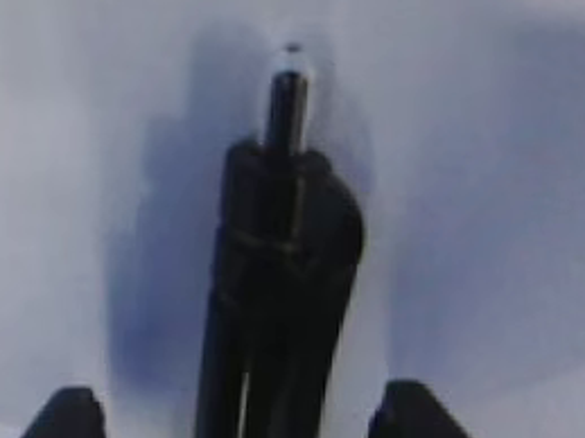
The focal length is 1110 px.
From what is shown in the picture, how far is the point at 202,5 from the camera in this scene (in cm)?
11.6

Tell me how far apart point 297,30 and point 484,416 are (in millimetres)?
53

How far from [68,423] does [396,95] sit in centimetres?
4.9

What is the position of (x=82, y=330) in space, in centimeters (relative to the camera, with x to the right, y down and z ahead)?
(-2.5, 1.3, 13.2)

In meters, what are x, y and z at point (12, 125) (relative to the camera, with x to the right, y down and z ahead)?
(-0.031, -0.010, 0.121)

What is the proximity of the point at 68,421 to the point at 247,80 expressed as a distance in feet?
0.133

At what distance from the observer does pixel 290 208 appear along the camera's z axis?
0.116 m

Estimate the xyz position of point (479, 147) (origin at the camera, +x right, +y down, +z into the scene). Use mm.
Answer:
(21, -8, 123)

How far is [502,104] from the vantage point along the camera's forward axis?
0.121 metres

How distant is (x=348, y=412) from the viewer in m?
0.137

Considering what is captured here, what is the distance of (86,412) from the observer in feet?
0.357

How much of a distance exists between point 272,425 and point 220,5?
0.154ft

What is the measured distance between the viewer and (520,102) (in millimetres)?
121

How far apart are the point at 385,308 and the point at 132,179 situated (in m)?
0.033

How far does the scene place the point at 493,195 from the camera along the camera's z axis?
125 millimetres

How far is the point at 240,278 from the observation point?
0.388 ft

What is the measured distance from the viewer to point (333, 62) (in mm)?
119
